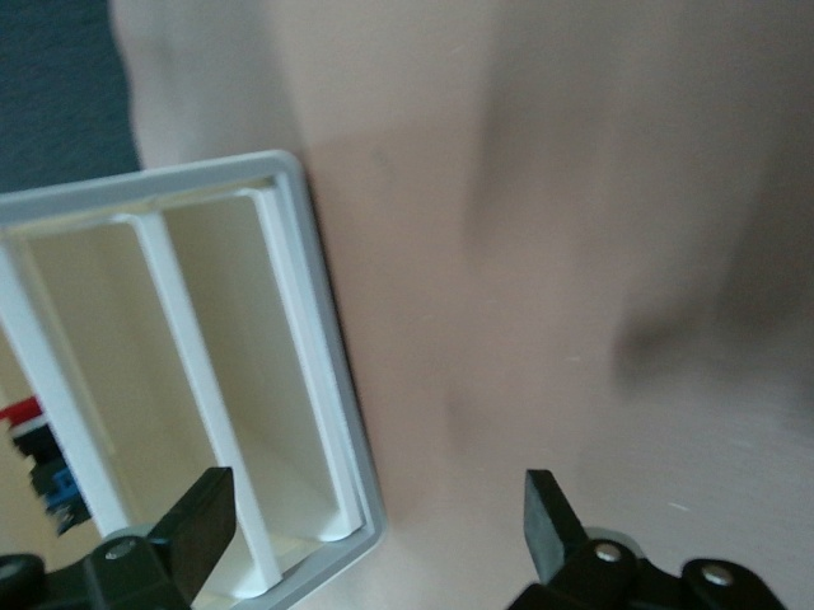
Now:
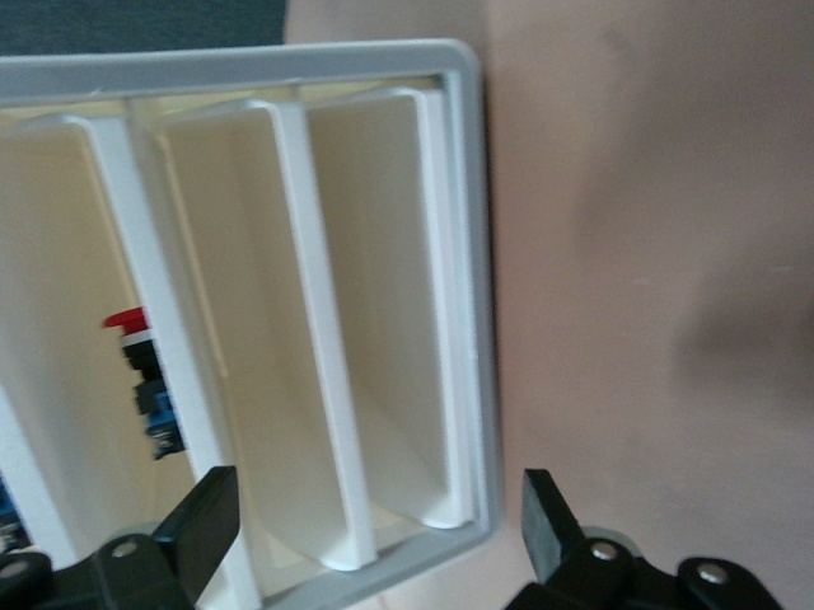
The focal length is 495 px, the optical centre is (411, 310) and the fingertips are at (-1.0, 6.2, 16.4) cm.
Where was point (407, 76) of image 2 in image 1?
[245, 181]
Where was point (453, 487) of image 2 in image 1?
[341, 503]
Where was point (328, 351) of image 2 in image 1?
[211, 406]
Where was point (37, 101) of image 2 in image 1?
out of view
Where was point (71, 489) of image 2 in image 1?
out of view
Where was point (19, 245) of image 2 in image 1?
out of view
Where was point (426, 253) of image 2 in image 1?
[284, 311]
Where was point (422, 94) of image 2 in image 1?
[259, 192]
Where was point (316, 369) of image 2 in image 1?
[203, 424]
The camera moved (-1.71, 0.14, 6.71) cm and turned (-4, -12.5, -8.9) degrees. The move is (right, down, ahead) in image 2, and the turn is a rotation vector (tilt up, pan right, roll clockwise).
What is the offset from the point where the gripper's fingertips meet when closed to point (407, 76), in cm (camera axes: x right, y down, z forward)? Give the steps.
In image 1: (245, 181)
Lens distortion: small
Without the rotation = (245, 181) rotated by (4, 12.5, 8.9) degrees = (380, 134)
Shift in y = 134 − 76 = 58 px
Pixels from centre = 134 − 310 = -176 px
Depth = (focal length × move down − pixels from centre × move ahead) / shift = (495 × 0.14 − (-176) × 6.71) / 58 = (69.3 − (-1180.96)) / 58 = 1250.26 / 58 = 21.6 cm
Right of the camera = (x − centre x) × depth / focal length = (407 − 411) × 21.6 / 495 = -0.2 cm
Down from the camera = (y − centre y) × depth / focal length = (76 − 310) × 21.6 / 495 = -10.2 cm
Offset = (right, down, depth) − fingertips = (-0.2, -10.2, 21.6) − (-1.0, 6.2, 16.4) = (0.8, -16.4, 5.2) cm
Is that point where the fingertips would close? no
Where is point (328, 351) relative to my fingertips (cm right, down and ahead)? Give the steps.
In image 1: (211, 406)
Lens distortion: small
Without the rotation = (211, 406) rotated by (4, 12.5, 8.9) degrees = (320, 344)
Shift in x = 320 − 328 = -8 px, too small to triangulate
Depth ≈ 23.3 cm
Right of the camera = (x − centre x) × depth / focal length = (328 − 411) × 23.3 / 495 = -3.9 cm
Down from the camera = (y − centre y) × depth / focal length = (351 − 310) × 23.3 / 495 = 1.9 cm
Offset = (right, down, depth) − fingertips = (-3.9, 1.9, 23.3) − (-1.0, 6.2, 16.4) = (-2.9, -4.3, 6.9) cm
Is that point where the fingertips would close? no
